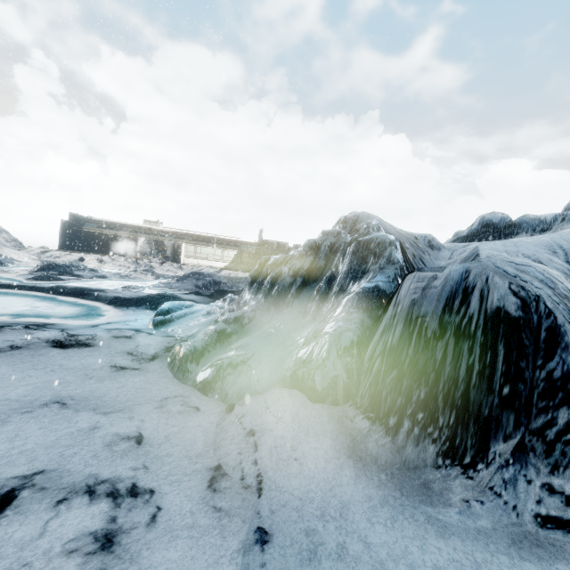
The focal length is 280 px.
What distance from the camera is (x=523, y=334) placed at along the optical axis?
10.5ft

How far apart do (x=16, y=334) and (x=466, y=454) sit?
1020 cm

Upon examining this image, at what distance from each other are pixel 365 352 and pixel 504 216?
55.7 ft

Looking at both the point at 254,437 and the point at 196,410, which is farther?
the point at 196,410

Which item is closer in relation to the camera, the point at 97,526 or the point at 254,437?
the point at 97,526

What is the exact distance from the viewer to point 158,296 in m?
14.5

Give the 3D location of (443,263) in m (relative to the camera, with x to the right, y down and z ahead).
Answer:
(5.05, -0.70, 9.10)

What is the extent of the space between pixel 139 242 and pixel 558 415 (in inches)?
1570

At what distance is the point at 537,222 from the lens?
50.8 feet

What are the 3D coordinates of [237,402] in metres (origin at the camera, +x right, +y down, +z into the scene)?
(-0.92, 2.26, 5.50)

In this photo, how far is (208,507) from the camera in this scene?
327 centimetres

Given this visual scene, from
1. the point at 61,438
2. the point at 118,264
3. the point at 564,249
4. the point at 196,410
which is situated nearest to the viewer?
the point at 61,438

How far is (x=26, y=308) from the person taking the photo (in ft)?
40.4

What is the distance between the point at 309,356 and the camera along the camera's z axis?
17.5 ft

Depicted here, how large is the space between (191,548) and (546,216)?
2049cm

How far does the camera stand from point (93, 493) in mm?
3188

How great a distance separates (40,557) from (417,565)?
3.26m

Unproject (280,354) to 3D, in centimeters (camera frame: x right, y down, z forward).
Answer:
(-10, 147, 597)

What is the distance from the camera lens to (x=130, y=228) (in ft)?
124

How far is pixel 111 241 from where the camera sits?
3559cm

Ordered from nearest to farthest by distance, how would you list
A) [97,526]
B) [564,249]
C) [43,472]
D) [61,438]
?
[97,526] → [43,472] → [61,438] → [564,249]

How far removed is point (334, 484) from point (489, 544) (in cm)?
159

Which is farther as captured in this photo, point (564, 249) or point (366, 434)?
point (564, 249)
